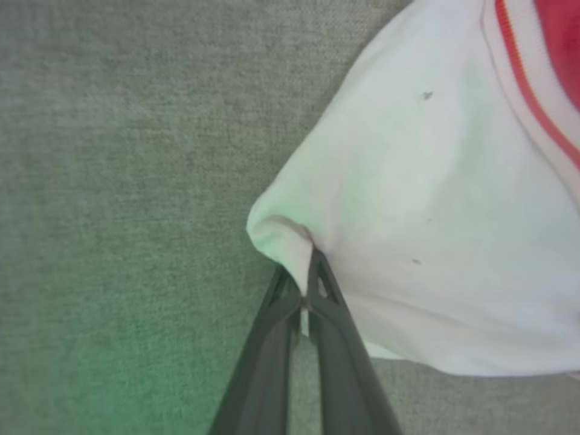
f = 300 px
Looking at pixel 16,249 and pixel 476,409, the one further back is pixel 476,409.
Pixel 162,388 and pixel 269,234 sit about 0.057 m from each other.
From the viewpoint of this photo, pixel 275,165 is 0.086 m away.
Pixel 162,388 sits 0.088 m from the camera.
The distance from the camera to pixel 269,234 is 0.085 m.
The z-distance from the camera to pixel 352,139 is 0.087 m.
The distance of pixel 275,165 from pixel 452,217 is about 0.061 m.
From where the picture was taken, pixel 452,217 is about 0.096 m away.
